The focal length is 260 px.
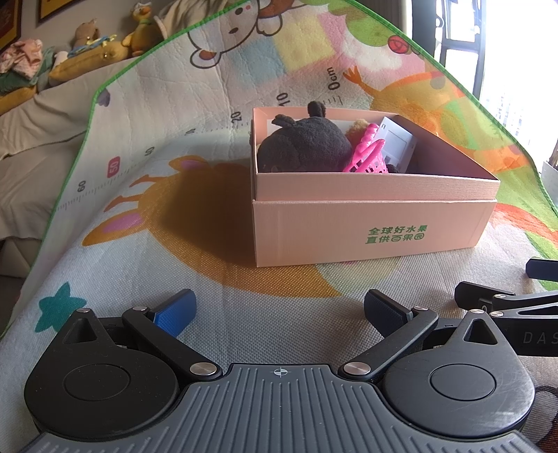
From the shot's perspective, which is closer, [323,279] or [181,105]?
[323,279]

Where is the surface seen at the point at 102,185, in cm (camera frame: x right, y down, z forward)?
(-38.4, -9.8, 46.5)

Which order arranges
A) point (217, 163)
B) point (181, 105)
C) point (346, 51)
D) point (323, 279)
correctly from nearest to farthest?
point (323, 279) → point (217, 163) → point (346, 51) → point (181, 105)

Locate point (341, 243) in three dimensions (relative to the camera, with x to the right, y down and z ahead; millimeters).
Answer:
(40, 8, 166)

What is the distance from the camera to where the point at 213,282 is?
164 mm

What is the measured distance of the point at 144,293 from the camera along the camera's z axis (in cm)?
14.2

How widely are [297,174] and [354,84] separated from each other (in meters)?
0.375

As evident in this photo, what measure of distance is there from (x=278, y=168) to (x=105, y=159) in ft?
1.705

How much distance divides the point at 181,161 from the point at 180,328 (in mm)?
232

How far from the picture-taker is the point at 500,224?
0.726 ft

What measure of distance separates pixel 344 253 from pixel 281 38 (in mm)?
447

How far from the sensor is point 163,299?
0.468 ft

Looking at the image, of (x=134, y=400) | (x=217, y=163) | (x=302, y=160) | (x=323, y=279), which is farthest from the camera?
(x=217, y=163)

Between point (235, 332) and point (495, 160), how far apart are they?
490 millimetres

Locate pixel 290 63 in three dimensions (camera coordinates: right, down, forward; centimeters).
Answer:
(2.0, -31.4, 42.0)

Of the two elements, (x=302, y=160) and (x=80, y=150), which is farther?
(x=80, y=150)

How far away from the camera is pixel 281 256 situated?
0.169m

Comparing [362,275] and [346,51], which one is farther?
[346,51]

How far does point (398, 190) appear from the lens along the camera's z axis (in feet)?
0.478

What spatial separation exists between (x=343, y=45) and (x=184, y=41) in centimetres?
33.7

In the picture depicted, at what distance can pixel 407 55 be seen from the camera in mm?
359

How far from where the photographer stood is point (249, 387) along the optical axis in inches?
2.08

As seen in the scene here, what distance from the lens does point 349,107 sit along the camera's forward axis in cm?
42.3
